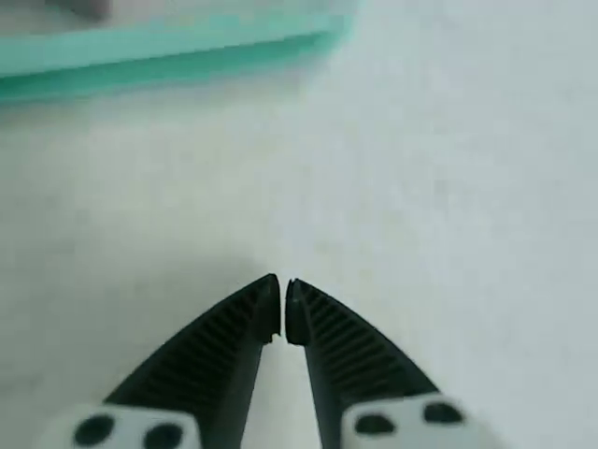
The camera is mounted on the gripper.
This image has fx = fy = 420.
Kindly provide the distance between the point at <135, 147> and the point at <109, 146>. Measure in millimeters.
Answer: 9 mm
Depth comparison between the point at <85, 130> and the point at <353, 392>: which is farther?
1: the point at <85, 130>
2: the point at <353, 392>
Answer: 1
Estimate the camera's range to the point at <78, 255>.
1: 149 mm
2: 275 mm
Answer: 1
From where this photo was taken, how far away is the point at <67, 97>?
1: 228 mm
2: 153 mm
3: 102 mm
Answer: 2
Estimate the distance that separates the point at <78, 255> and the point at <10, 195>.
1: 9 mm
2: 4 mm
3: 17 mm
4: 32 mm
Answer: 4
